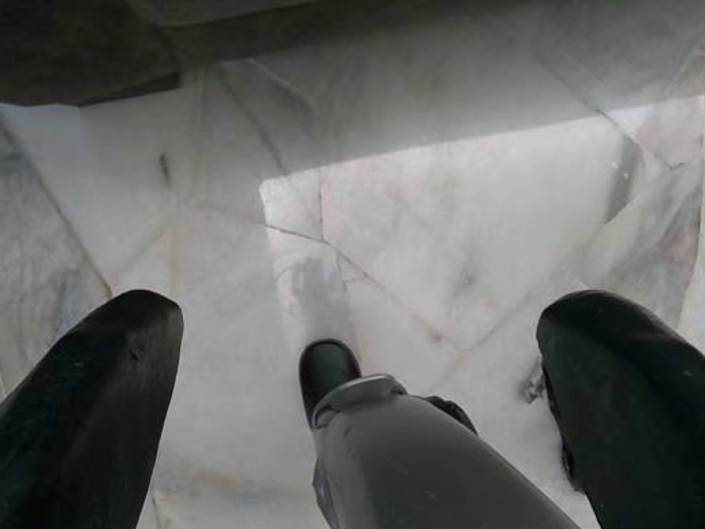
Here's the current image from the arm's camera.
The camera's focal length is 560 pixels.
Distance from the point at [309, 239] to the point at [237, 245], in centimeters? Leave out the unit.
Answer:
8.2
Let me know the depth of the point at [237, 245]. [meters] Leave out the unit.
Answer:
0.623
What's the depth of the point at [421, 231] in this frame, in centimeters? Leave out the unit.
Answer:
64.1
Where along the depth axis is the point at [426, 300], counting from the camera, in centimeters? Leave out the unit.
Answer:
64.0
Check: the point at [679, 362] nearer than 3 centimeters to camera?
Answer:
no
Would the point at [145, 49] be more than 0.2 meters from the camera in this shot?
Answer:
yes
